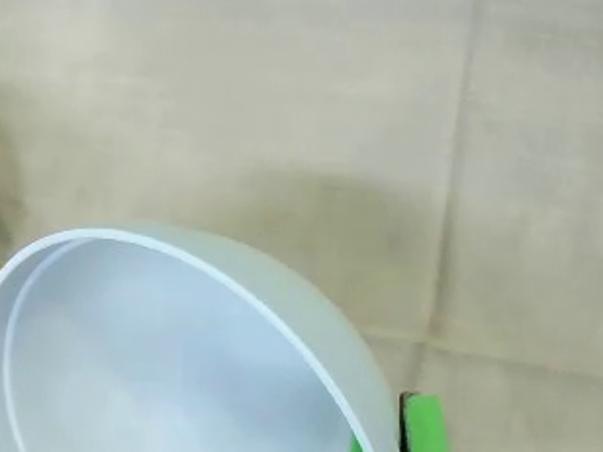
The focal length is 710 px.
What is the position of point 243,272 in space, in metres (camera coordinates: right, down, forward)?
(-0.011, 0.008, 0.129)

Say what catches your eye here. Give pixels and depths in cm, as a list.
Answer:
- beige mat [539,61]: 17.4 cm
- bowl [149,415]: 17.5 cm

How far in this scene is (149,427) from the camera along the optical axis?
176 millimetres

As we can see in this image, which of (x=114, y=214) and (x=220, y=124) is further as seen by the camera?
(x=114, y=214)

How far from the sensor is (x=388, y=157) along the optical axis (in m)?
0.195

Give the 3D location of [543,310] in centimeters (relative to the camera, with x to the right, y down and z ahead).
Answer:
(6.5, 2.3, 18.3)

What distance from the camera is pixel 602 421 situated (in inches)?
7.13

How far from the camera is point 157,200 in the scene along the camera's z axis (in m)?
0.226

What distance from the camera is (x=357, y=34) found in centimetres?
19.2

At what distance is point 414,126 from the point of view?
191 mm

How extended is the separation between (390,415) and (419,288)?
6.8 cm

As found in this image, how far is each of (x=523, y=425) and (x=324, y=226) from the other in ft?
0.267

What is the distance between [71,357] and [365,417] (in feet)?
0.281

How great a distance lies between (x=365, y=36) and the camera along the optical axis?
0.626 ft

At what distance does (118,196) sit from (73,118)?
0.104 ft

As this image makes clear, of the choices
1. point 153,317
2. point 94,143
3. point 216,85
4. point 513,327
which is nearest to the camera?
point 153,317

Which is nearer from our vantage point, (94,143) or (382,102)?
(382,102)

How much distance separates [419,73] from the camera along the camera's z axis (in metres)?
0.188
